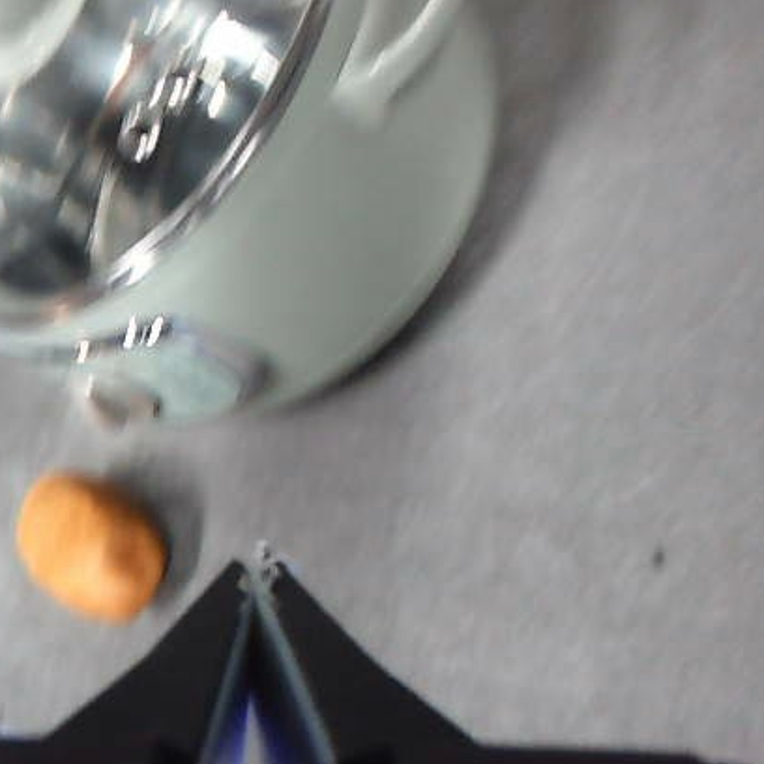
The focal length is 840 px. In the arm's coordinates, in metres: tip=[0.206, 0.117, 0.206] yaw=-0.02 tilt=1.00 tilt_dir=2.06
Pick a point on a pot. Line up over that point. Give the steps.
Pot: pixel (293, 173)
Where the gripper would land: (629, 713)
Gap right in the picture ≈ -0.044 m
Gap up in the picture ≈ 0.158 m
Picture right, in the arm's axes = (cos(yaw), sin(yaw)) = (cos(-0.02), sin(-0.02)) = (1.000, -0.020)
Picture up, in the arm's axes = (-sin(yaw), cos(yaw)) = (0.020, 1.000)
Move = gap right · picture right + gap up · picture up = -0.044 · (1.000, -0.020) + 0.158 · (0.020, 1.000) = (-0.041, 0.159) m
New position = tip + move = (0.206, 0.117) + (-0.041, 0.159) = (0.165, 0.276) m
Length of the move = √((-0.041)² + 0.159²) = 0.164 m
Lined up already (within 0.02 m)? 0.164 ≥ 0.02, so no
